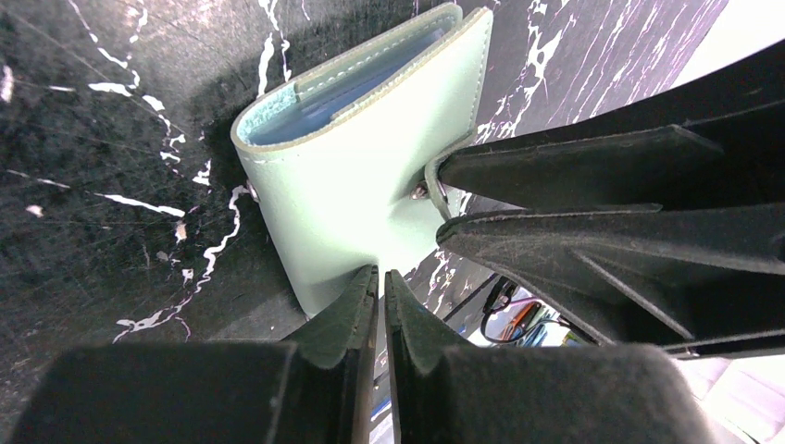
1. How far do the arm's fingertips sit from the wallet? No need to be exact. Tell me briefly.
3 in, roughly.
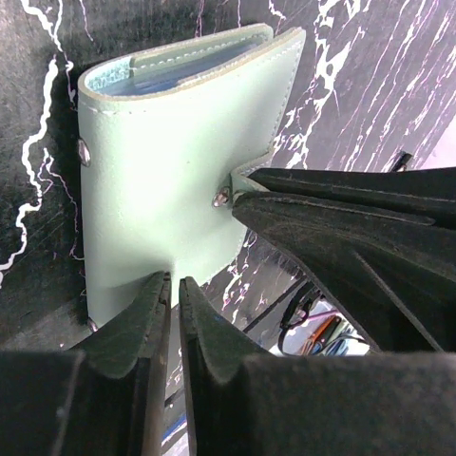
2. How far do the arm's fingertips sit from the wallet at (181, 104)? No need to be exact. Tell me briefly.
3 in, roughly.
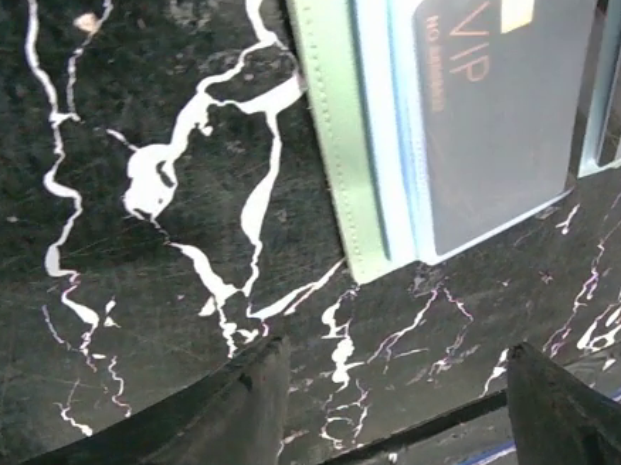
3. How far do the arm's fingertips sit from the dark credit card? No need to be exact. Tell me briefly.
3 in, roughly.
